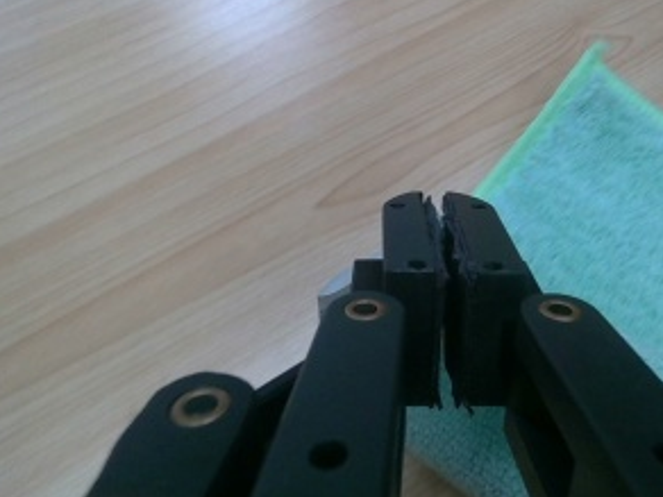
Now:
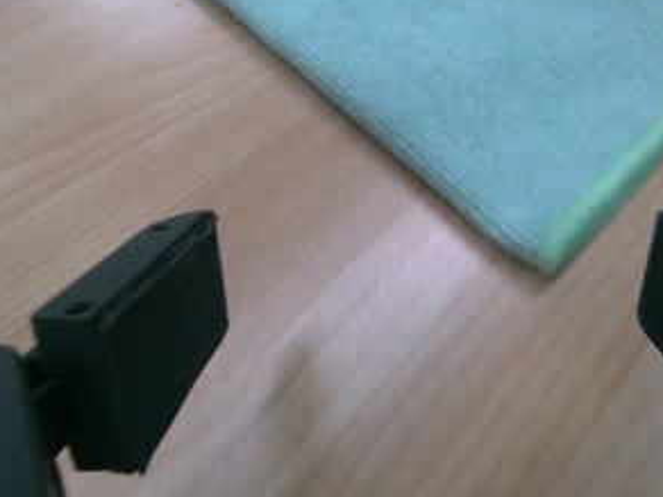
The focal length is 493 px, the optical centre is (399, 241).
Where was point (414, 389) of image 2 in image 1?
out of view
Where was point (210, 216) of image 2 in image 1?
on the gripper
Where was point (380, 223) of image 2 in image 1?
out of view
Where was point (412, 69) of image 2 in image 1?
out of view
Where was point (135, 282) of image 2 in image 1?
on the gripper
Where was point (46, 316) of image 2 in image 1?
on the gripper
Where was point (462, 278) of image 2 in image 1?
out of view
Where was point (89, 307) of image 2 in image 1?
on the gripper
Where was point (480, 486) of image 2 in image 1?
out of view
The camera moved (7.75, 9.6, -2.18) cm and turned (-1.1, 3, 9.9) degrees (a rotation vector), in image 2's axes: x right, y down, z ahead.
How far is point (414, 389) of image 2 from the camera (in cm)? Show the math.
Match in image 1: out of view, so can't triangulate
Depth by eye ~ 12.7 cm
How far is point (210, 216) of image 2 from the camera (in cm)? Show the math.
Match in image 1: it moves with the camera, so can't triangulate
Depth by eye ~ 9.3 cm
